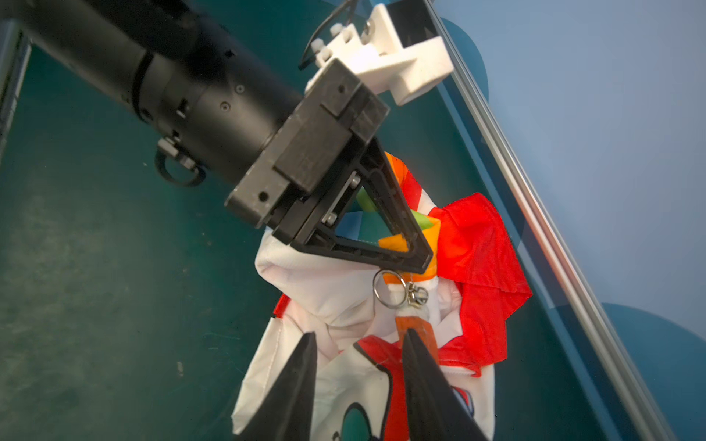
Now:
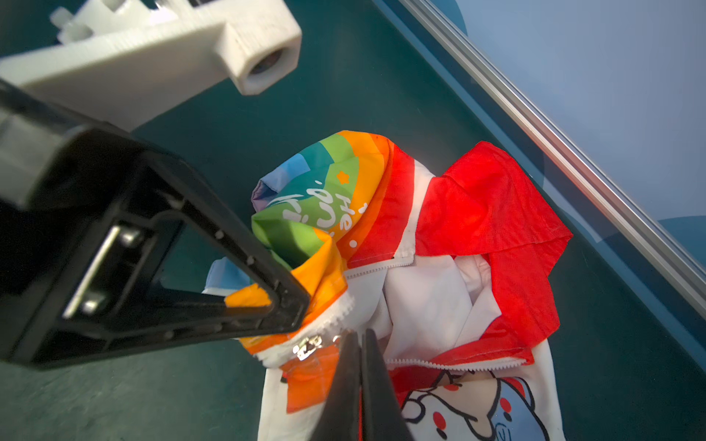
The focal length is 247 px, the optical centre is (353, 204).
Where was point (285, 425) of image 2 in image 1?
[272, 364]
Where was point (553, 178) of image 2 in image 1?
[528, 243]
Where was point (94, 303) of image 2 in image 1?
moved
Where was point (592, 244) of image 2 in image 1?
[546, 308]
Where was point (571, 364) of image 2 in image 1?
[505, 398]
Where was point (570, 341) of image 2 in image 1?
[509, 379]
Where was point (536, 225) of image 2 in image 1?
[505, 276]
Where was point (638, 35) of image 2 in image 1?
[618, 151]
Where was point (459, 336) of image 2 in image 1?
hidden
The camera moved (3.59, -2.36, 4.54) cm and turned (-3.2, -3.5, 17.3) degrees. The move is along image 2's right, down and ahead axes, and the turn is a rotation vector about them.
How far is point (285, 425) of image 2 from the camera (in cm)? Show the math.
Match in image 1: (272, 364)
Lens distortion: small, but non-square pixels can throw off triangulation
Depth by eye ≈ 19.7 cm
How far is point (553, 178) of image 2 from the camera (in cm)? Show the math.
Match in image 1: (528, 243)
Lens distortion: small
Corrected for the turn = (528, 243) rotated by (3.2, 3.5, -17.3) degrees = (553, 172)
Shift in y = 172 − 178 = -6 px, too small to triangulate
Depth by eye ≈ 44.2 cm
